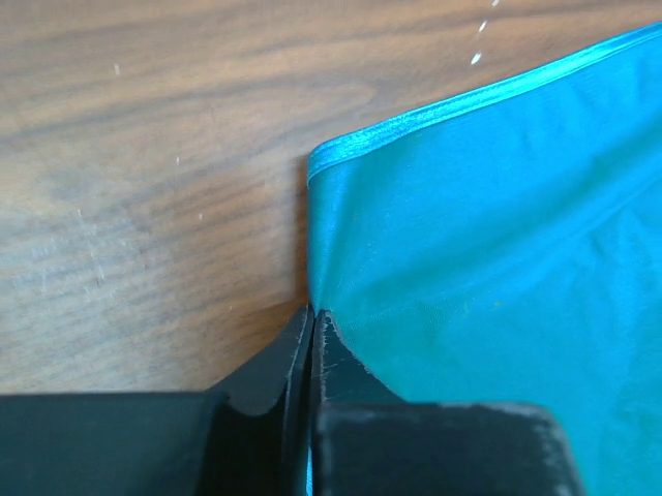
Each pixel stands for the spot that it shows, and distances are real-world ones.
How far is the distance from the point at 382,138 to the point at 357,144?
0.036 feet

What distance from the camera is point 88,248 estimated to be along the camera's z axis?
0.458 feet

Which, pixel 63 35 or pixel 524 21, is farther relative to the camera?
pixel 524 21

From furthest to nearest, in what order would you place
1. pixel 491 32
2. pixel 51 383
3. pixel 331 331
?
pixel 491 32 → pixel 51 383 → pixel 331 331

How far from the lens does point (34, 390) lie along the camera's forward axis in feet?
0.454

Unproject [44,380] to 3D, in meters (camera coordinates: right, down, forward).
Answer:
(-0.102, 0.045, 0.139)

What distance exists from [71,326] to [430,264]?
13.8 cm

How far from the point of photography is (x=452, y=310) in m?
0.176

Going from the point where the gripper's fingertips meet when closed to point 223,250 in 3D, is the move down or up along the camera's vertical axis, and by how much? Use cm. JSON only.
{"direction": "up", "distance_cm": 2.5}

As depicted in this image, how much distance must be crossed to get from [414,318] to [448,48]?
0.115 meters

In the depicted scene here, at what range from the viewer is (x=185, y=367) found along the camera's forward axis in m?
0.150

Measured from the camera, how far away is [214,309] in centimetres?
15.1

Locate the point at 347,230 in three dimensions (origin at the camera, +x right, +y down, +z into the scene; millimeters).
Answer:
(4, -8, 160)

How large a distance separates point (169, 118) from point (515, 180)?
0.145 m

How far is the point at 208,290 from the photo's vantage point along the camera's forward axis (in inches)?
5.91

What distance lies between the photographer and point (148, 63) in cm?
14.0

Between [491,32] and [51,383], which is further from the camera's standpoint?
[491,32]

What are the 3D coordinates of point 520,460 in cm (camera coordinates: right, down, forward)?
(1.4, 1.6, 3.0)

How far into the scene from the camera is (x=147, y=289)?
5.71 inches

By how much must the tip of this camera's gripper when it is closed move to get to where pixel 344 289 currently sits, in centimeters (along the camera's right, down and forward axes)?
(1.1, -0.9, 1.3)

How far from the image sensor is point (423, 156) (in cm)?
16.7

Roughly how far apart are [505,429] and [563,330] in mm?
186

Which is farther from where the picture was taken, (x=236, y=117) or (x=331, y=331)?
(x=236, y=117)

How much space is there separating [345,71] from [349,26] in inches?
0.70

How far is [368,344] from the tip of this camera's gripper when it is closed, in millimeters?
31

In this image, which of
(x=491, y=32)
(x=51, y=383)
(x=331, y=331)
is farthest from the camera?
(x=491, y=32)

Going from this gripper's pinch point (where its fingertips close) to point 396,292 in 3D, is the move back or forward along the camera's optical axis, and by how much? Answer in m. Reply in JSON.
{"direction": "forward", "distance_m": 0.020}
